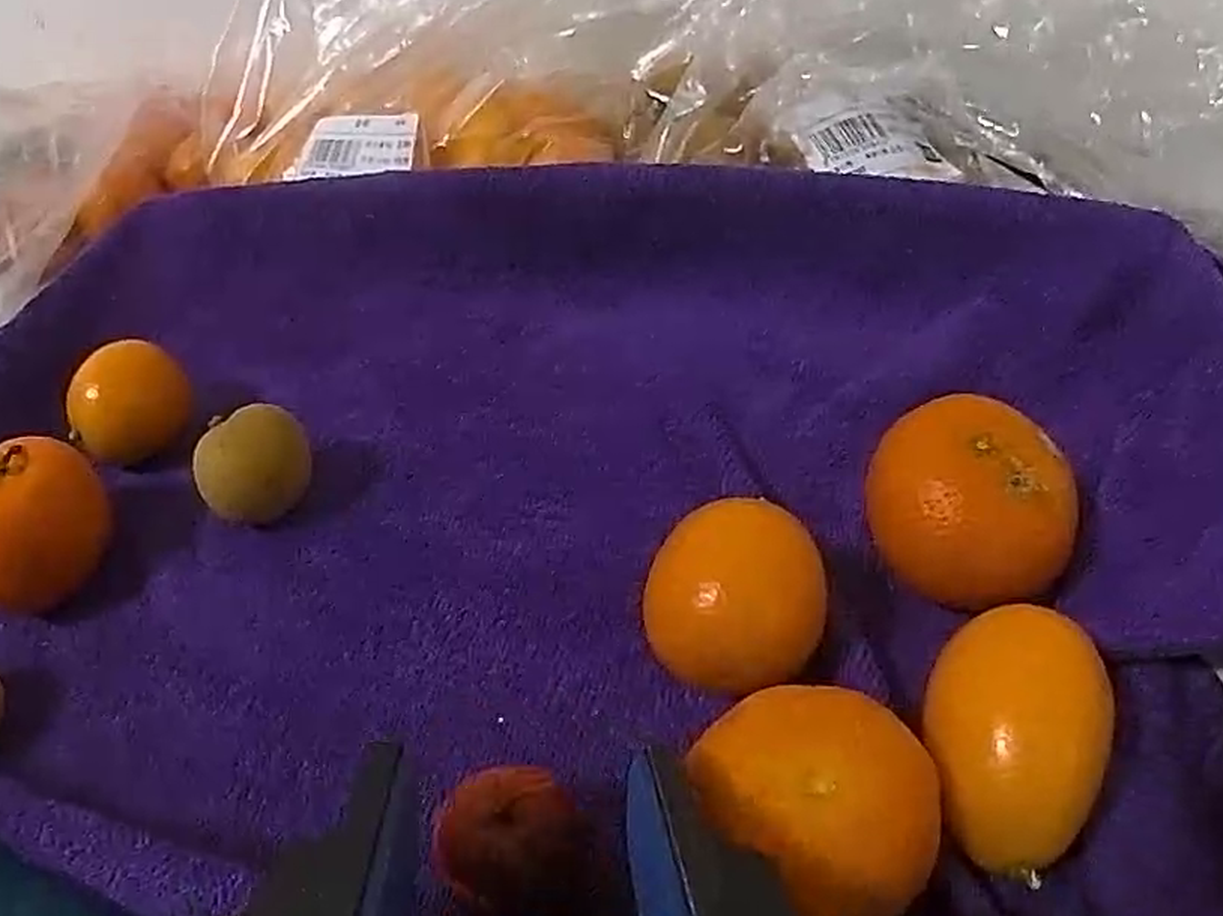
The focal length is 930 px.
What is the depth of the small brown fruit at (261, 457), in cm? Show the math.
Physical size ≈ 2.8 cm
Edges: (210, 509), (298, 421)
Size in pixels = √((298 - 210)² + (509 - 421)²) = 124 px
Depth = focal length · physical size / size in pixels = 930 · 2.8 / 124 = 21.0 cm
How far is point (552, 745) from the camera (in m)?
0.158
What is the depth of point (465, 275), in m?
0.257
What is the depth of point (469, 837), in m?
0.129
